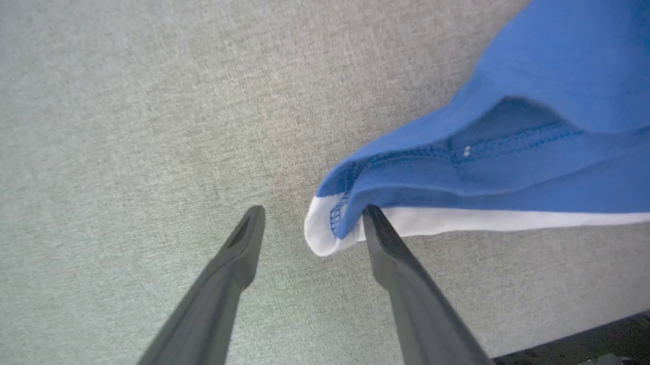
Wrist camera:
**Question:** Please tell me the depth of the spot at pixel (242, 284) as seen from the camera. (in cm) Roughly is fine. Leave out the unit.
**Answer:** 8

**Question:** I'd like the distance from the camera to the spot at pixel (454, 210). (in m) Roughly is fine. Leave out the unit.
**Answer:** 0.11

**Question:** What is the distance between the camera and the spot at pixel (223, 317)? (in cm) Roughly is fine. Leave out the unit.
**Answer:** 6

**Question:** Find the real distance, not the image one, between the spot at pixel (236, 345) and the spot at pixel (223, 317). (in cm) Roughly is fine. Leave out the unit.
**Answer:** 8

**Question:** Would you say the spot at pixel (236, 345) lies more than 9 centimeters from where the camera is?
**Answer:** yes

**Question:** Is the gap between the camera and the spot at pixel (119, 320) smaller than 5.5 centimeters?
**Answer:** no

